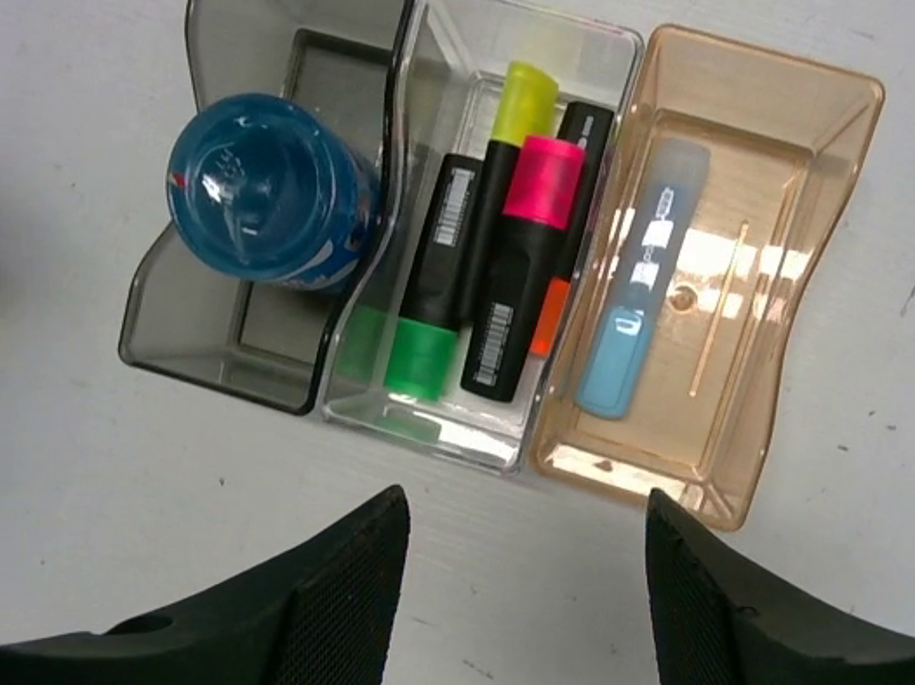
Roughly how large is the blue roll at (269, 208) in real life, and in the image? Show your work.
True span: about 6.3 cm
Opposite edges: (255, 280), (291, 101)
Span in the image = sqrt((291 - 255)^2 + (280 - 101)^2) = 183 px
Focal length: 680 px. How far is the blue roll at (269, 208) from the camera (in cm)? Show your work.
Distance from the camera = focal length * true span / span in the image = 680 * 6.3 / 183 = 23.4 cm
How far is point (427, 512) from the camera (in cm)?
31.7
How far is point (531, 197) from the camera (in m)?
0.265
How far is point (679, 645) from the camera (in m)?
0.108
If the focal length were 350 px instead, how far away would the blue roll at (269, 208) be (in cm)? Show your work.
Distance from the camera = focal length * true span / span in the image = 350 * 6.3 / 183 = 12.0 cm
